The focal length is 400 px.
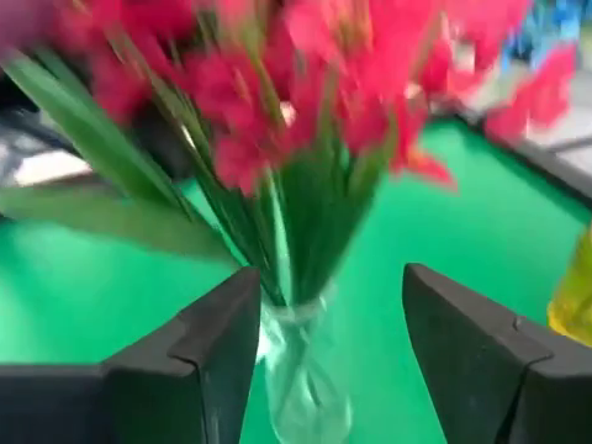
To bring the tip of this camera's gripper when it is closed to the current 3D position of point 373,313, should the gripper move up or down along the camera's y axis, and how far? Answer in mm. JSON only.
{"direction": "down", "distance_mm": 66}

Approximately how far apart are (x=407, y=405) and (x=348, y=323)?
0.279 ft

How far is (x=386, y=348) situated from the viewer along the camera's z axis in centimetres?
33.9

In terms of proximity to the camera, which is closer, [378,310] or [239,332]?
[239,332]

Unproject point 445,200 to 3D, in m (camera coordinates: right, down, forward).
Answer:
(0.183, -0.026, 0.490)

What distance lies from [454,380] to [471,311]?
15mm

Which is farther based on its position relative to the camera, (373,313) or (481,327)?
(373,313)

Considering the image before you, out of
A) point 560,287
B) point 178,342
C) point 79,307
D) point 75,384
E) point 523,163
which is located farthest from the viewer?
point 523,163

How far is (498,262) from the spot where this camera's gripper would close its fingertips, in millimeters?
353

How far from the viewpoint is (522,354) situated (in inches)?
2.41

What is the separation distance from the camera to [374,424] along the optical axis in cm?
29.0

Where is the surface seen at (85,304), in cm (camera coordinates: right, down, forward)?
(-22.1, 8.6, 41.2)

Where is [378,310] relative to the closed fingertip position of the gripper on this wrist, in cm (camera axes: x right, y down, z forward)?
(6.7, 6.4, 26.1)

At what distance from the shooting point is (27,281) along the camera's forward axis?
0.447m

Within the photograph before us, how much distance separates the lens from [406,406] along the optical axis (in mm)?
298

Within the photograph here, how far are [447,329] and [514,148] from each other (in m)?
0.553

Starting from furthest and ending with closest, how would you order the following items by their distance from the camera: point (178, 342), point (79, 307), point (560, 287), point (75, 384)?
point (79, 307), point (560, 287), point (178, 342), point (75, 384)

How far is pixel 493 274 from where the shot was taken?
1.284 feet

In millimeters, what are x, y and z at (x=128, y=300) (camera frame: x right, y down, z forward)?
(-174, 82, 411)

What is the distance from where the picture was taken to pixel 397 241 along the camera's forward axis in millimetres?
440

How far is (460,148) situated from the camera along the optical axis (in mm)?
584

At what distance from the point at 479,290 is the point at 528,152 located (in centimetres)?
26.3

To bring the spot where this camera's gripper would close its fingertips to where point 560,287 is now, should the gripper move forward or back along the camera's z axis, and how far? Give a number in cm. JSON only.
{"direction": "forward", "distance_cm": 21.2}

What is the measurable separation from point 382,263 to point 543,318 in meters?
0.148

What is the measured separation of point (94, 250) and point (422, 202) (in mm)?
404

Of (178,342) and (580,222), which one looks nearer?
(178,342)

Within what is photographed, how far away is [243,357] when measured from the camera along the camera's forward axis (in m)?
0.084
